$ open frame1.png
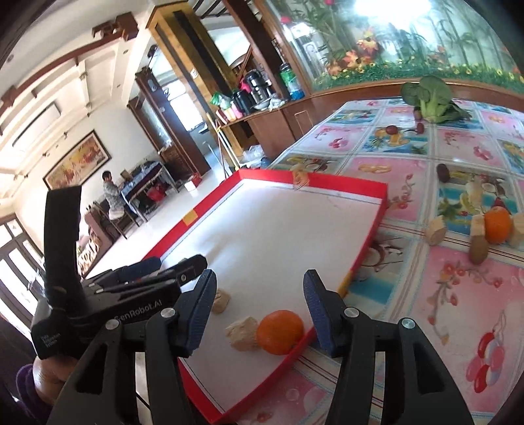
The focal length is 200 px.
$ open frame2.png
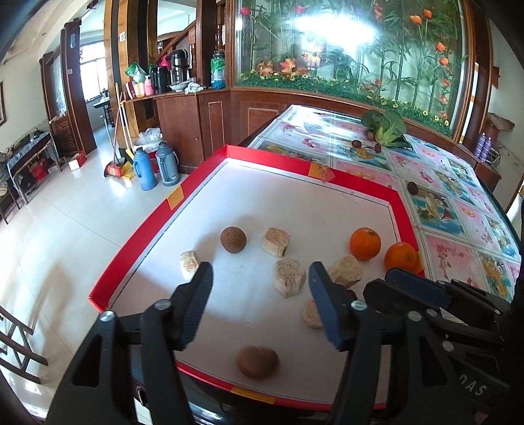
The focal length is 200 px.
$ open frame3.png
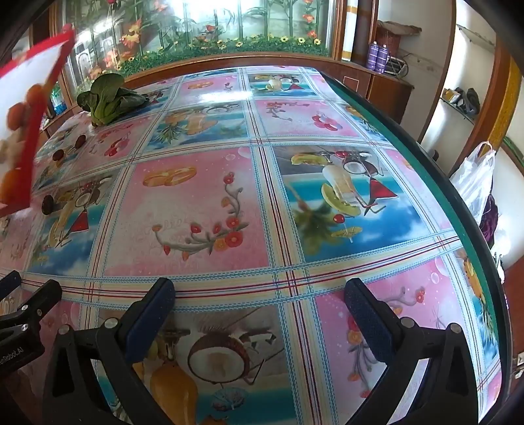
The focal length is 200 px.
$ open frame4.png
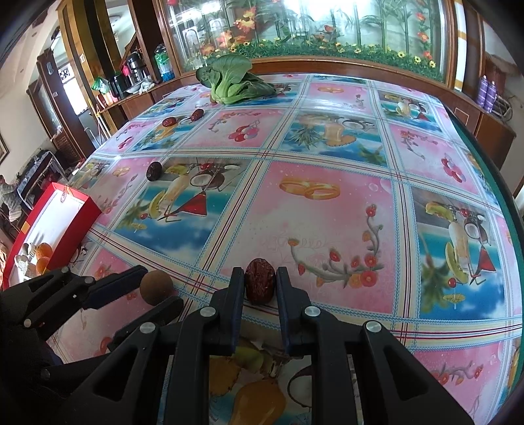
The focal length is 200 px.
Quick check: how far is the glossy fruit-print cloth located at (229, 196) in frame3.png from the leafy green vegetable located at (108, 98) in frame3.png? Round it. 34 centimetres
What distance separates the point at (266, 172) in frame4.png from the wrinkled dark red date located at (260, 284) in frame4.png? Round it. 12 centimetres
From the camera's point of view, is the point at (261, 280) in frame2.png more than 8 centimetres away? Yes
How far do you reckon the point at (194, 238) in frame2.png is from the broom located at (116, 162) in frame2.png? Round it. 221 centimetres
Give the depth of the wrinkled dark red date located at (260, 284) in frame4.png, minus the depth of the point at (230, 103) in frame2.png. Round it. -120 centimetres
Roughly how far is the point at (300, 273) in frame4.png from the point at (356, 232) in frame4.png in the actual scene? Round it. 5 centimetres
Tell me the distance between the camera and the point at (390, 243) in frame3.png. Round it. 13 centimetres
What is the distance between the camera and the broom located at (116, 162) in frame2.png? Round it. 172 centimetres
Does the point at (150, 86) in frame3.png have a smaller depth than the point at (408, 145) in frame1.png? No
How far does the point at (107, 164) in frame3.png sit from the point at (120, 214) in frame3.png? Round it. 11 centimetres
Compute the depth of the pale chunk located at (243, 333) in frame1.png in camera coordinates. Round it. 13 centimetres
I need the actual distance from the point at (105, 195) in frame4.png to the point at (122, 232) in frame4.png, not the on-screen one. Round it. 11 centimetres
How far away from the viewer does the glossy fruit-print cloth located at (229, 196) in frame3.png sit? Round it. 16 centimetres
